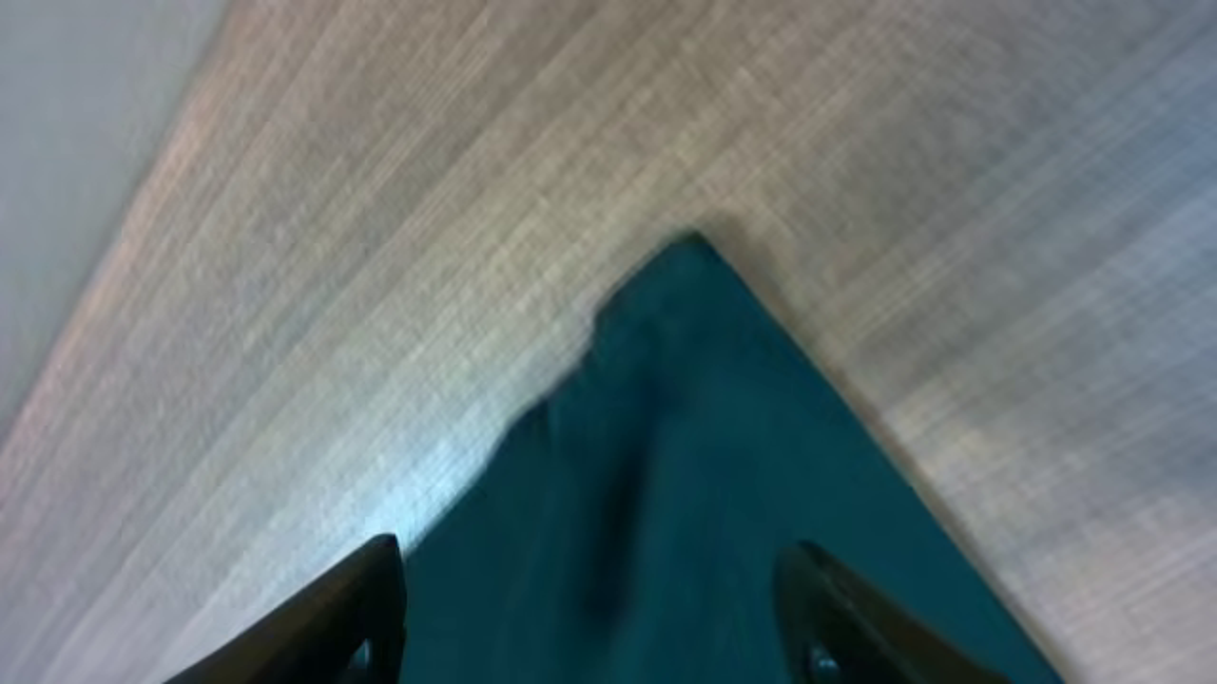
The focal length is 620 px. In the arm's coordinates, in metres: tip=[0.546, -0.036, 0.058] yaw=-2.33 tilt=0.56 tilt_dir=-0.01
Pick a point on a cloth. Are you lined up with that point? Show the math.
Cloth: at (695, 456)
Spot straight below the gripper: (706, 471)
Error right in the picture ≈ -0.003 m
Error up in the picture ≈ 0.004 m
Picture right, in the arm's axes = (cos(yaw), sin(yaw)) = (cos(-2.33), sin(-2.33)) = (-0.688, -0.725)
Picture up, in the arm's axes = (-sin(yaw), cos(yaw)) = (0.725, -0.688)
Move = error right × picture right + error up × picture up = -0.003 × (-0.688, -0.725) + 0.004 × (0.725, -0.688) = (0.005, -0.001) m
Goal = tip + move = (0.546, -0.036) + (0.005, -0.001) = (0.551, -0.037) m
Length of the move = √(0.005² + (-0.001)²) = 0.005 m
Lined up (within 0.02 m)? 0.005 < 0.02, so yes
